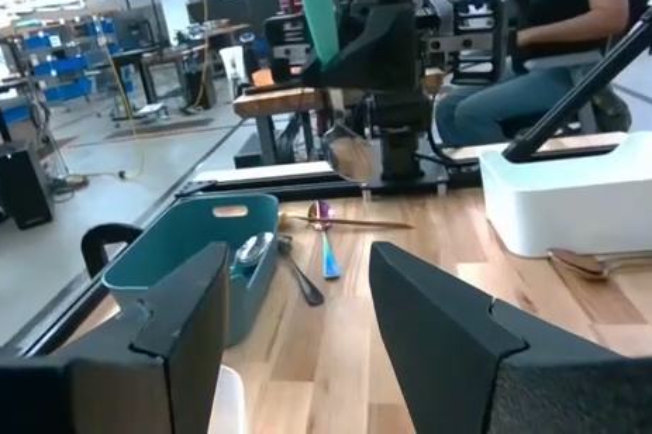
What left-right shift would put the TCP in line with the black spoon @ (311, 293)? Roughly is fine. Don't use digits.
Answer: Four centimetres right
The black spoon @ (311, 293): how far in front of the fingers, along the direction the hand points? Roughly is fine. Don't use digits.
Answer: Thirty-three centimetres
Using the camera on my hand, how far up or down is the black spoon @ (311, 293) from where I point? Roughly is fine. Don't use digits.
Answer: Twenty-two centimetres down
